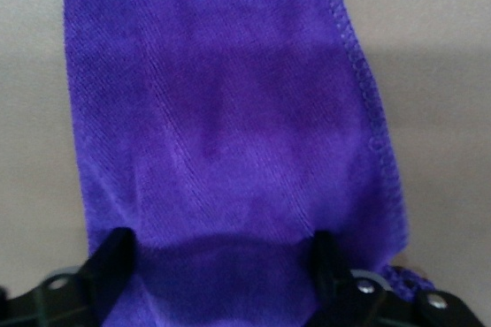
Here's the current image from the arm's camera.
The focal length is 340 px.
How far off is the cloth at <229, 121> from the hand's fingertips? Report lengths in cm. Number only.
7.0
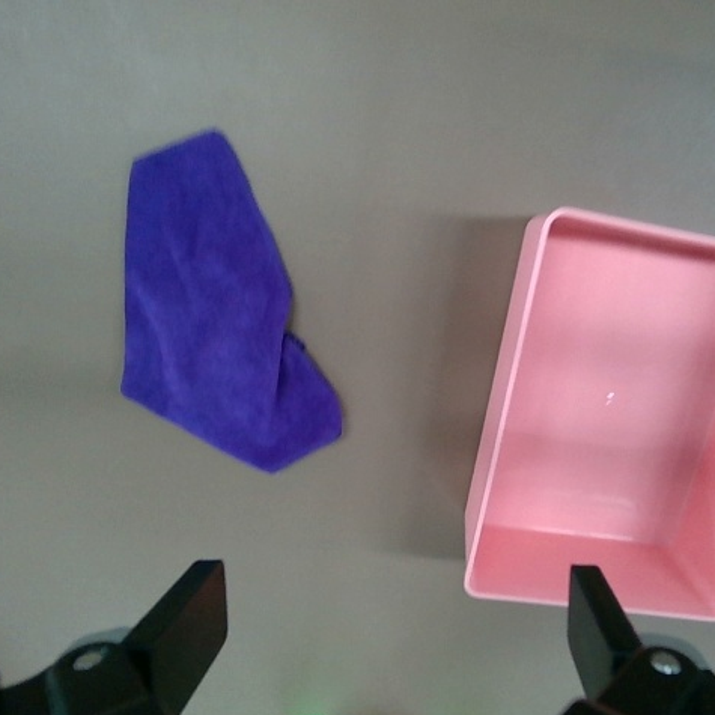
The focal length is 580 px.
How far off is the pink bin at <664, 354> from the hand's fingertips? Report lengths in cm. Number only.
43.0
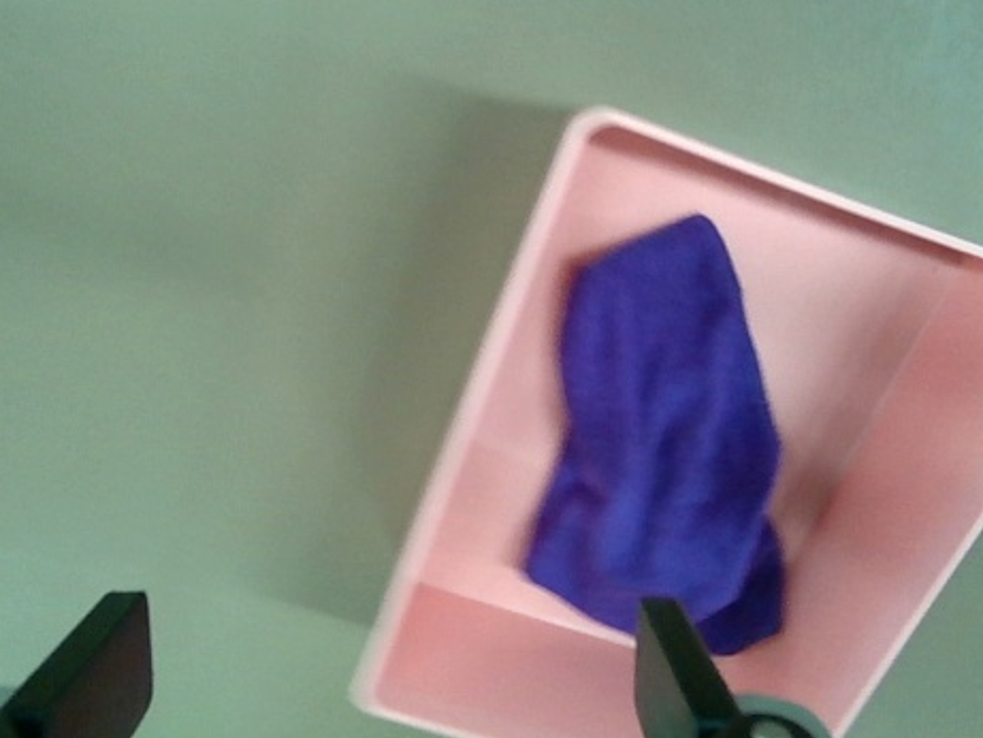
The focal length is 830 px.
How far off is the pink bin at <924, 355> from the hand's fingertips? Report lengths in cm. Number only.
37.5
